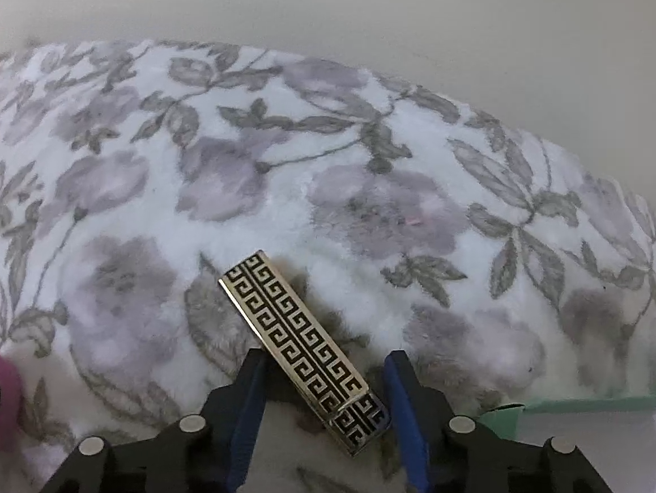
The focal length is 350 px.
the gold-and-black patterned bar at [321, 372] - width (m): 0.020
the gold-and-black patterned bar at [321, 372] range from camera (m): 0.119
